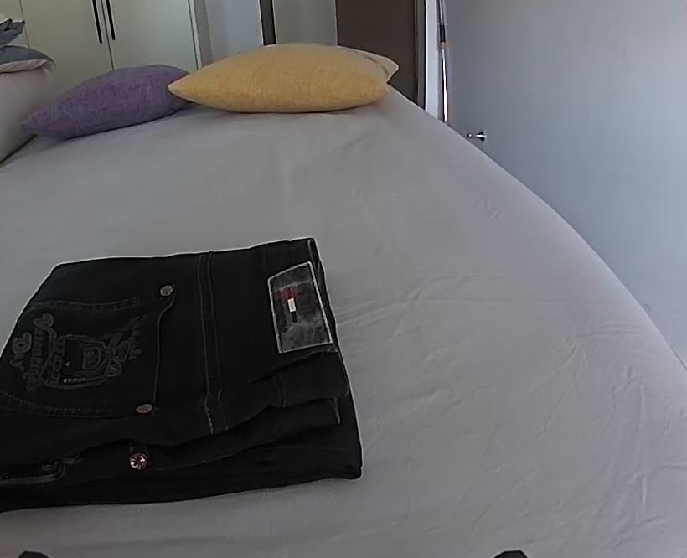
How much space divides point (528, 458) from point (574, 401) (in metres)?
0.078

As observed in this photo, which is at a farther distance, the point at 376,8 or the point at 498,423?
the point at 376,8

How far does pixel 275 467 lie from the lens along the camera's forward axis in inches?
11.85

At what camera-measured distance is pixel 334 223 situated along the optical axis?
63.2 cm

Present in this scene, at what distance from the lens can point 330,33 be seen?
3419 mm

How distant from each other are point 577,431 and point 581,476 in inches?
1.66

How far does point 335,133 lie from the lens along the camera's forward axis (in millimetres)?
992

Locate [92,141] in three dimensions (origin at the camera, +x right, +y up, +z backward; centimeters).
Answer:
(-58.8, 36.5, -113.6)

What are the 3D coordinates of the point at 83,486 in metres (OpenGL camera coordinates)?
(-0.165, -0.127, -0.280)

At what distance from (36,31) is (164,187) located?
2.717m

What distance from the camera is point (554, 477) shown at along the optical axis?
31.3 centimetres

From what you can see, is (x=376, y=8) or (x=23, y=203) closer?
(x=23, y=203)

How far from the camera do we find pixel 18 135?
1.165 m

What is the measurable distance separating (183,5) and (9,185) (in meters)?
2.467

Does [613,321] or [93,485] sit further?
[613,321]

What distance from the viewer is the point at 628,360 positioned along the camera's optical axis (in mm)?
417

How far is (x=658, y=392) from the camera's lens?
15.04 inches

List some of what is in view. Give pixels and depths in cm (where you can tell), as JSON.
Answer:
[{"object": "rectangular waistband label", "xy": [301, 310]}, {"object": "bed sheet", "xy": [479, 494], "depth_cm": 30.2}]
